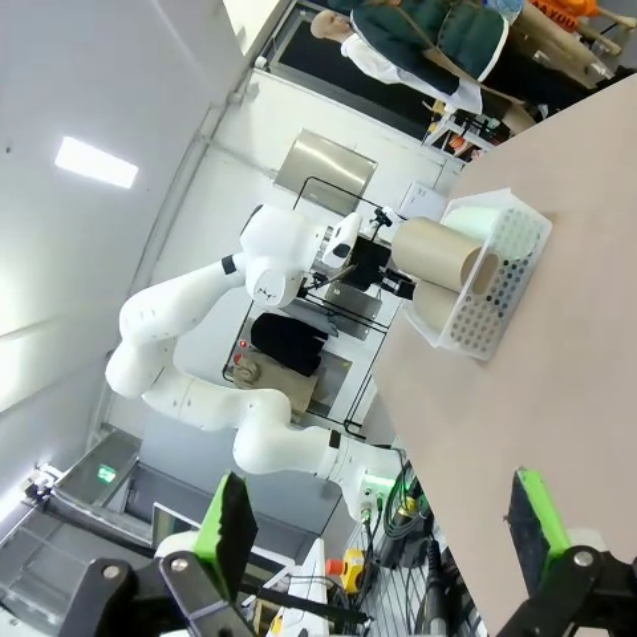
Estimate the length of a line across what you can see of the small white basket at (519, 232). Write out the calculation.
Real size ≈ 20.2 cm
Edges: (444, 347), (510, 194)
Size in the image = √((510 - 444)² + (347 - 194)²) = 167 px
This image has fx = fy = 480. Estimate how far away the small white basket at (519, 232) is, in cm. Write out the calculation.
Distance = focal length × real size / size in the image = 480 × 20.2 / 167 = 58.1 cm
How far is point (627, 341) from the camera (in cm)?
35.3
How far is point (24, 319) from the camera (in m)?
2.202
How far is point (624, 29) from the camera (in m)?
2.249
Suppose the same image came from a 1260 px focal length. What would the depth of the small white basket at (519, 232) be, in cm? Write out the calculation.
Distance = focal length × real size / size in the image = 1260 × 20.2 / 167 = 152.4 cm
